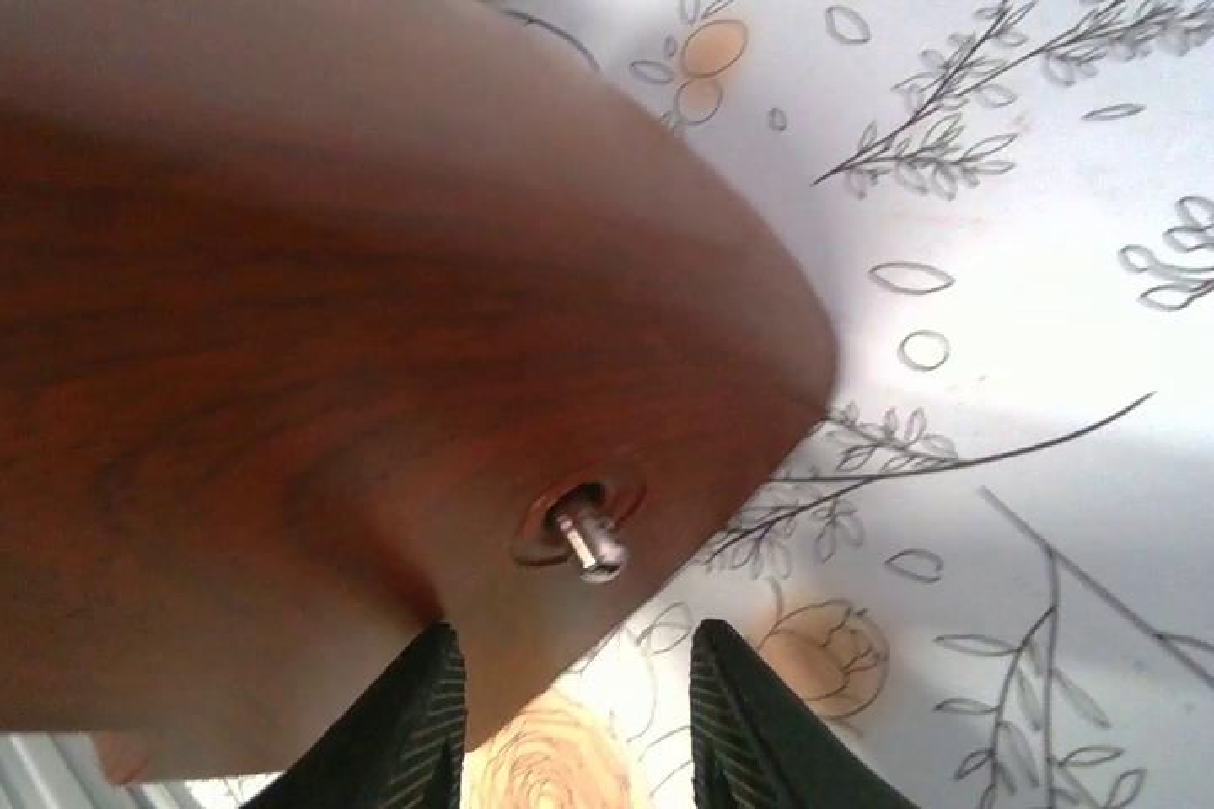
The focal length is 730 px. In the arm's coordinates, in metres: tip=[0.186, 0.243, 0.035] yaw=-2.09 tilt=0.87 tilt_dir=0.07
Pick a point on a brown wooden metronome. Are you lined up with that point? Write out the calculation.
Brown wooden metronome: pixel (344, 346)
Spot straight below the gripper: (683, 652)
Gap right in the picture ≈ 0.007 m, ignoring height (the point only appears left of the landing spot because of the viewpoint)
Gap up in the picture ≈ 0.030 m
Picture right, in the arm's axes = (cos(yaw), sin(yaw)) = (cos(-2.09), sin(-2.09)) = (-0.496, -0.868)
Picture up, in the arm's axes = (-sin(yaw), cos(yaw)) = (0.868, -0.496)
Move = gap right · picture right + gap up · picture up = 0.007 · (-0.496, -0.868) + 0.030 · (0.868, -0.496) = (0.023, -0.021) m
Goal = tip + move = (0.186, 0.243) + (0.023, -0.021) = (0.209, 0.222) m
Length of the move = √(0.023² + (-0.021)²) = 0.031 m
Lined up (within 0.02 m)? 0.031 ≥ 0.02, so no
